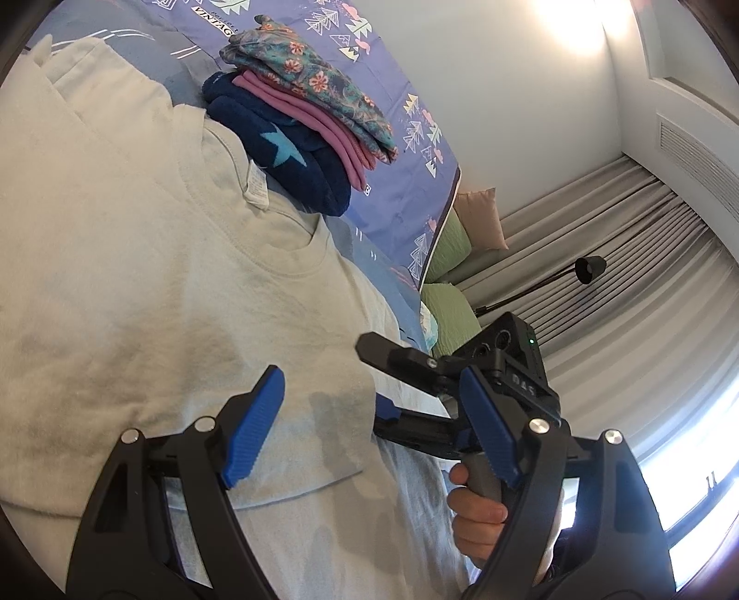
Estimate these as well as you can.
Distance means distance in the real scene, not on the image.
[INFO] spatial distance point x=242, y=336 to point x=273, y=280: 2.2 inches
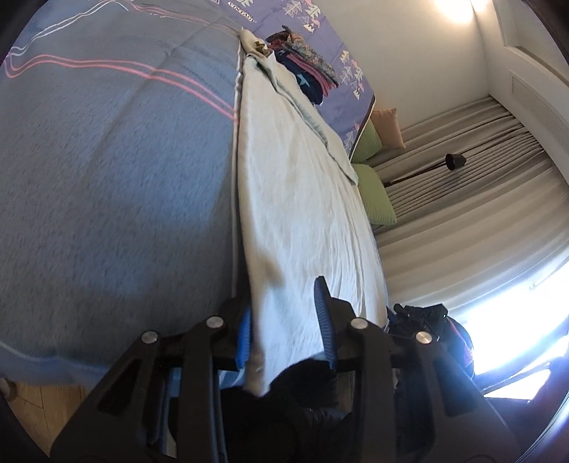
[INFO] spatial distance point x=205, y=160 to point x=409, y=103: 83.0 inches
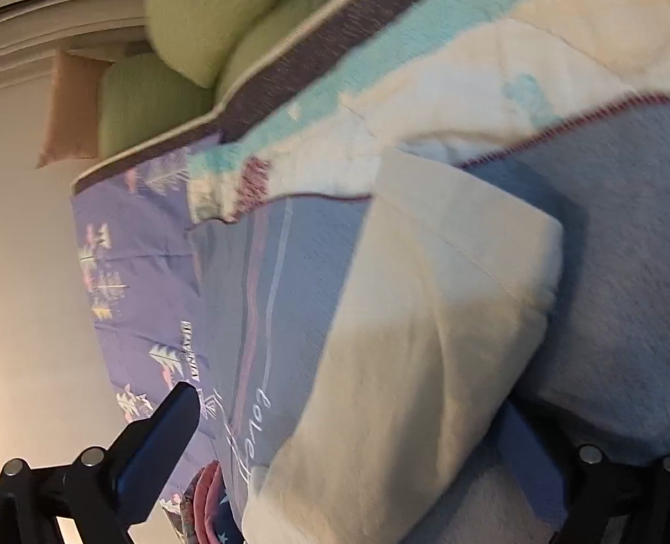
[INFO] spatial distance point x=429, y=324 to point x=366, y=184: 3.5 inches
